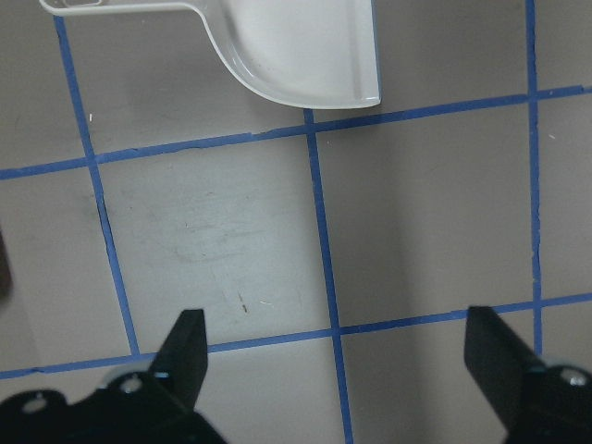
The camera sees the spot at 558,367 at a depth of 10.2 cm.
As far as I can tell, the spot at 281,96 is 42.1 cm from the camera.
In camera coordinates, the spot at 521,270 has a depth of 48.5 cm.
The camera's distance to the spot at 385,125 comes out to 46.6 cm.
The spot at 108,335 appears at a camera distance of 49.0 cm.
